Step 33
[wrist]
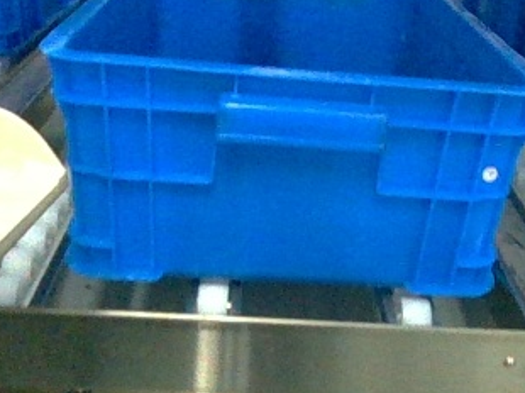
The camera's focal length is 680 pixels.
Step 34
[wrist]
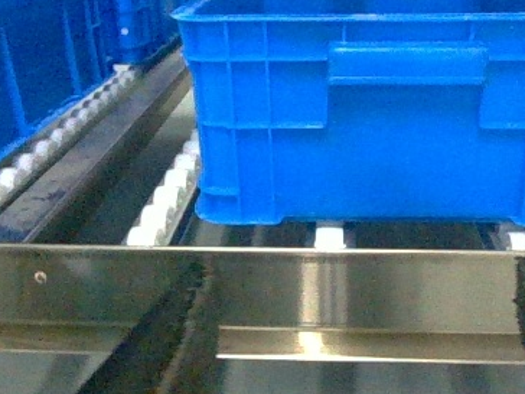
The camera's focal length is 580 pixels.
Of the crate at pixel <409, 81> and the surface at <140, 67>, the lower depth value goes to the crate at pixel <409, 81>.
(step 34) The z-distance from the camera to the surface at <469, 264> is 38.5 cm.
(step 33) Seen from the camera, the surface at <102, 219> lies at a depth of 47.3 cm.
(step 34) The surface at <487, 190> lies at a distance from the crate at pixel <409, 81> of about 11.4 cm.
